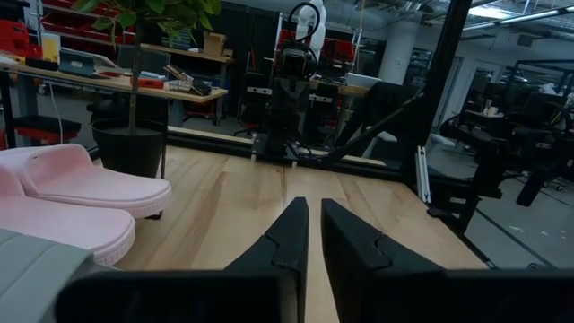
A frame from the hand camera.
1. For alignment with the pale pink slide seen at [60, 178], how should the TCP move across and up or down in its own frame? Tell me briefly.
Shift 290 millimetres to the left and 80 millimetres down.
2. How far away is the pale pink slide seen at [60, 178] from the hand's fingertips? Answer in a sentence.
The separation between the fingertips and the pale pink slide seen at [60, 178] measures 376 millimetres.
